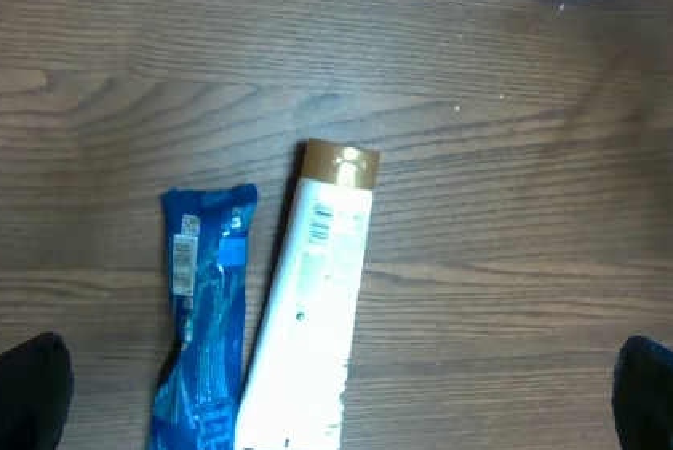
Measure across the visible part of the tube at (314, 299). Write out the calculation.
Actual size ≈ 5.5 cm
Opposite edges: (270, 293), (355, 305)
Size in the image = √((355 - 270)² + (305 - 293)²) = 86 px
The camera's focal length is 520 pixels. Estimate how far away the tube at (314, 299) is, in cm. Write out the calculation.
Distance from the camera = focal length × actual size / size in the image = 520 × 5.5 / 86 = 33.3 cm
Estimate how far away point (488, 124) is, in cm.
39.3
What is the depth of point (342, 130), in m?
0.367
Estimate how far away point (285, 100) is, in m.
0.357
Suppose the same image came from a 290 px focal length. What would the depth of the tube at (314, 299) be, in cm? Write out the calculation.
Distance from the camera = focal length × actual size / size in the image = 290 × 5.5 / 86 = 18.5 cm
